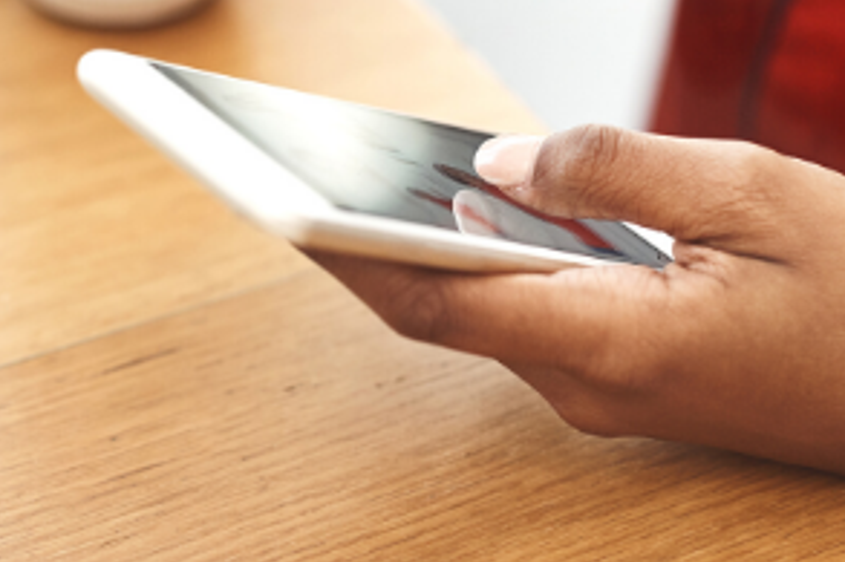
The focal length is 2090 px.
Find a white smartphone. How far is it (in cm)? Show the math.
Position in the image: (350, 171)
Opposite edges: (79, 79), (656, 269)
Apparent size = √((656 - 79)² + (269 - 79)²) = 607 px
Real size ≈ 10.9 cm
Distance from the camera = focal length · real size / apparent size = 2090 · 10.9 / 607 = 37.5 cm
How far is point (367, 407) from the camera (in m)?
0.430
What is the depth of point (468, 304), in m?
0.394
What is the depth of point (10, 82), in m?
0.520
